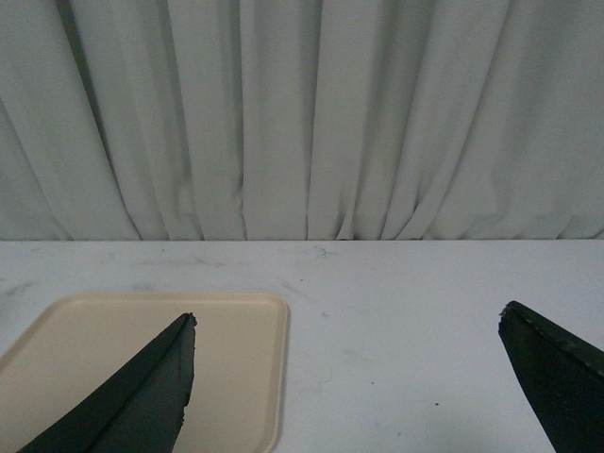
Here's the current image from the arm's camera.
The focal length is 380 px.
- camera-nearest of the point at (228,194) and the point at (577,353): The point at (577,353).
- estimated depth of the plate seen at (236,359): 41.6 centimetres.
- the point at (235,134) depth (from camera): 50.8 centimetres.
- the point at (66,100) depth (from camera): 48.3 centimetres.
- the plate seen at (236,359) to the point at (228,194) straight line: 25.1 centimetres.
